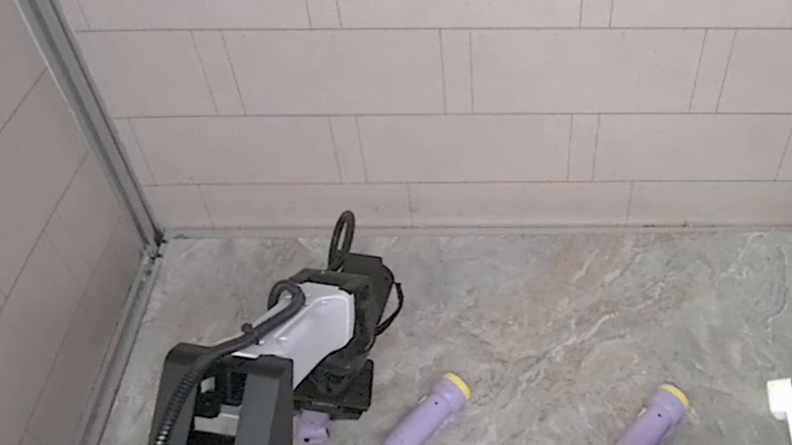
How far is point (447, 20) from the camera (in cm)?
100.2
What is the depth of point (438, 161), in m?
1.145
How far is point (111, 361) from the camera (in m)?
1.106
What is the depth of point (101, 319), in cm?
110.8
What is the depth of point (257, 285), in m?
1.139
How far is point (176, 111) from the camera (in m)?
1.084
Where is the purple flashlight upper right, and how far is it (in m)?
(670, 405), 0.984 m
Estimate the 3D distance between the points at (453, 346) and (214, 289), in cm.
34.8
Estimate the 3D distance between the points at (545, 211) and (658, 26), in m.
0.330
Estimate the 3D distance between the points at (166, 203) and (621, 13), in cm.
70.2
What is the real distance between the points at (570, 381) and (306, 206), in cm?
47.8
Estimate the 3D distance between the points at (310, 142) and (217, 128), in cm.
12.1
